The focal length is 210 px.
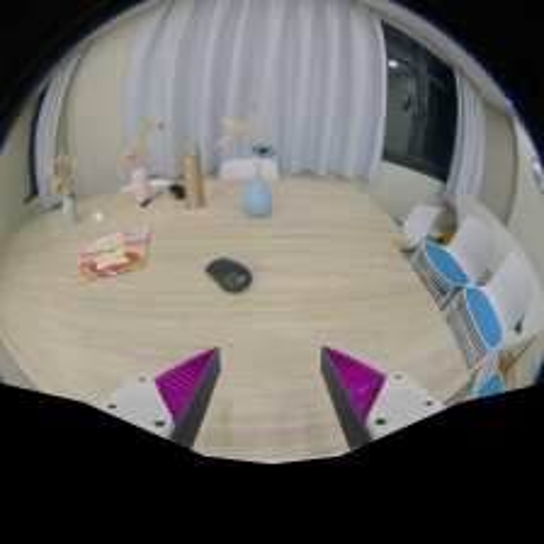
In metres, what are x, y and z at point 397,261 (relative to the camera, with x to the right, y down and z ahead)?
(0.356, -0.029, 0.533)

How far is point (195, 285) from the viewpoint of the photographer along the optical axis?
0.415 m

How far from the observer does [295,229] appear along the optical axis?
59.9cm

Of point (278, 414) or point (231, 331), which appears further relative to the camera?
point (231, 331)

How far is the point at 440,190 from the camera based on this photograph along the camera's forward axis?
58.36 inches

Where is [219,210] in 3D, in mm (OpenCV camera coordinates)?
(-172, -201, 664)

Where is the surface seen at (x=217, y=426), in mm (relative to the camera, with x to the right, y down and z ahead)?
(-75, 212, 225)

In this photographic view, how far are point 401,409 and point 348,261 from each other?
0.475m

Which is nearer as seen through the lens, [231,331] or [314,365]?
[314,365]

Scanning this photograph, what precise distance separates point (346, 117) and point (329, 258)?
1.154 m

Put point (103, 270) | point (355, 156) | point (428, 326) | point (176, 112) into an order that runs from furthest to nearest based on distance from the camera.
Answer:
point (355, 156) > point (176, 112) > point (103, 270) > point (428, 326)

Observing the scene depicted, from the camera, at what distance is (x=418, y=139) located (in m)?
1.270

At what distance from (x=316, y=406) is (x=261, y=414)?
81 millimetres

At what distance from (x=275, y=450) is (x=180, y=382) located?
8.27 inches

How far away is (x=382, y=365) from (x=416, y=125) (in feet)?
6.654

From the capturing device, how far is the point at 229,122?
45.5cm

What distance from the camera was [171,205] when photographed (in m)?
0.684

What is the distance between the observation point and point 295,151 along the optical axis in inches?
44.48

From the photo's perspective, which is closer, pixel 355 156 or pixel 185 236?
pixel 185 236

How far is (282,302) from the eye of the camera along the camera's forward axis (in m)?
0.402

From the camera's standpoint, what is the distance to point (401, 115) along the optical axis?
114.9cm

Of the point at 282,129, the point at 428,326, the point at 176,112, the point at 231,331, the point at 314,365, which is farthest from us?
the point at 282,129

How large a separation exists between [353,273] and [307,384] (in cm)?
29.2
